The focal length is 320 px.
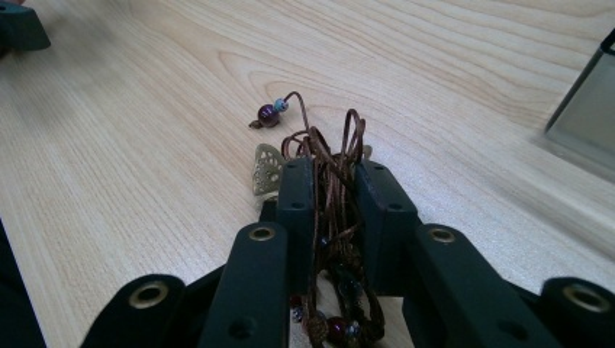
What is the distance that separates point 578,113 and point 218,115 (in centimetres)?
15.6

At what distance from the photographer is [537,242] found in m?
0.101

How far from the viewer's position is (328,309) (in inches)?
3.42

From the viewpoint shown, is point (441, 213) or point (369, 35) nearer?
point (441, 213)

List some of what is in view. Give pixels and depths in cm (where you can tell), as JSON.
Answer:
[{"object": "corded necklace", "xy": [329, 180]}, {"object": "dark red bead", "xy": [267, 113], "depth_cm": 14.4}]

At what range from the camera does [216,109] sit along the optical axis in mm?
163

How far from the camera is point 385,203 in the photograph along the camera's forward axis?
7.4cm

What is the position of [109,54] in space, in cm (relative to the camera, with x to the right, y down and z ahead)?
(-13.4, -8.1, 21.3)

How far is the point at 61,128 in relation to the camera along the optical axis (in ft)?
0.594

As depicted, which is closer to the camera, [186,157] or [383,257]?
[383,257]

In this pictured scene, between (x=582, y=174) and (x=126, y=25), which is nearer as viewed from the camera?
(x=582, y=174)

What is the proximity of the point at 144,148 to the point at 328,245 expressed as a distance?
11.8 centimetres

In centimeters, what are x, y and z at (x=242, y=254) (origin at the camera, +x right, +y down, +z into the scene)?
(-1.3, 1.6, 6.4)

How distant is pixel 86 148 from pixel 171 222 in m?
0.078

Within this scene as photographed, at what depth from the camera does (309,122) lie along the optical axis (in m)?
0.146

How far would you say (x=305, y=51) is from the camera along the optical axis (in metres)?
0.174

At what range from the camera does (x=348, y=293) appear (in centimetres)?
8.4

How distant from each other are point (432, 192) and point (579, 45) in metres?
0.100
